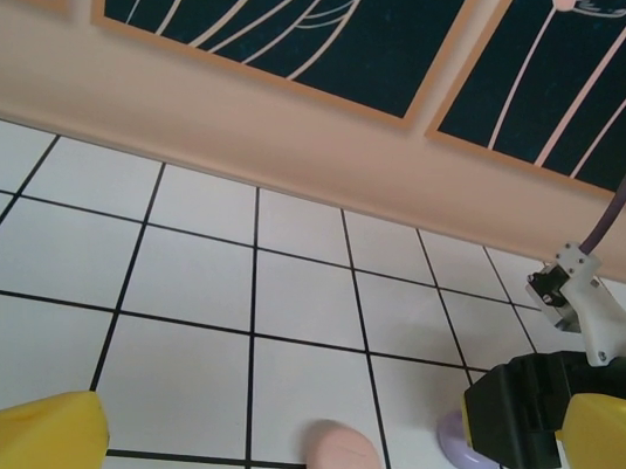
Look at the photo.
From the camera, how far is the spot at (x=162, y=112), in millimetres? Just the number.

488

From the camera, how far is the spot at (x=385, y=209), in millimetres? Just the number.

586

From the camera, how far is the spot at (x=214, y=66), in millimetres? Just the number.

462

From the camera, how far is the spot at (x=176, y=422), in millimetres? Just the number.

289

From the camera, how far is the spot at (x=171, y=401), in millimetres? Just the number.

298

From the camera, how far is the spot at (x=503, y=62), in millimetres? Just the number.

473

